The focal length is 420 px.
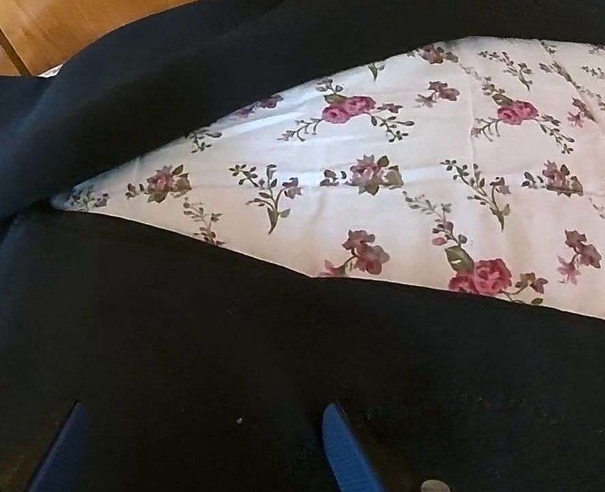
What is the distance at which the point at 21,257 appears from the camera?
180 millimetres

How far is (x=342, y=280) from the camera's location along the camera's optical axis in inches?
6.05

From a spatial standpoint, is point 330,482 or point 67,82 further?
point 67,82

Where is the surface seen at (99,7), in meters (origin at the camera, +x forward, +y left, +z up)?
(0.365, 0.201, 0.268)

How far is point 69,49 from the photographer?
0.40 m

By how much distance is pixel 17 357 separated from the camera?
14.4cm

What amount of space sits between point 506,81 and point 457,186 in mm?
110

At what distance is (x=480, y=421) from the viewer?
11.5cm

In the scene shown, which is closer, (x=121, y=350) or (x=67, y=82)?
(x=121, y=350)

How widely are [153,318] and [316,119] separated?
0.14 meters

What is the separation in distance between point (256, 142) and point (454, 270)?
0.398ft

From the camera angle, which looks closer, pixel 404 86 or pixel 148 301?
pixel 148 301

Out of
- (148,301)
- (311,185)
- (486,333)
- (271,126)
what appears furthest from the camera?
(271,126)

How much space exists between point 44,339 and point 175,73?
16.1cm

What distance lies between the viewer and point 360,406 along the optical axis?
124 millimetres

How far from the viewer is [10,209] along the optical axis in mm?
199

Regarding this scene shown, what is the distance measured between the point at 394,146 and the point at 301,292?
97 mm

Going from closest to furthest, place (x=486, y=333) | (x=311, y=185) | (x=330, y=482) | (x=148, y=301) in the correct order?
(x=330, y=482) → (x=486, y=333) → (x=148, y=301) → (x=311, y=185)

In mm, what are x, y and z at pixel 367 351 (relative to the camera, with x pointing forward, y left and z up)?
(136, -23, -34)

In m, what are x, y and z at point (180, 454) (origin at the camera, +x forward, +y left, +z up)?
(0.117, 0.036, -0.066)

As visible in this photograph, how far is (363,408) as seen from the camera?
0.12 m

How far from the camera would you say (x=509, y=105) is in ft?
0.71

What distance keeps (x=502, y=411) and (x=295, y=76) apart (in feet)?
0.68
